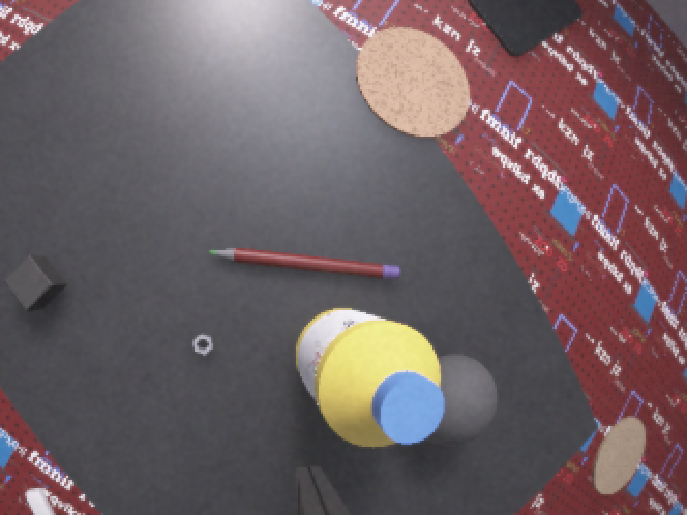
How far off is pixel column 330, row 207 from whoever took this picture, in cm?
About 32.0 cm
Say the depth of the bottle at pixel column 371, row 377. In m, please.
About 0.196 m
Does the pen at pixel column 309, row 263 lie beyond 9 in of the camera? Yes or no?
Yes
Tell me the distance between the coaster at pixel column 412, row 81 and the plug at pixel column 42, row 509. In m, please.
About 0.466 m
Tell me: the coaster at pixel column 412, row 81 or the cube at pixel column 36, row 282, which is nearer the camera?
The cube
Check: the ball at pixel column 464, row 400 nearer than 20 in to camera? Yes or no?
Yes
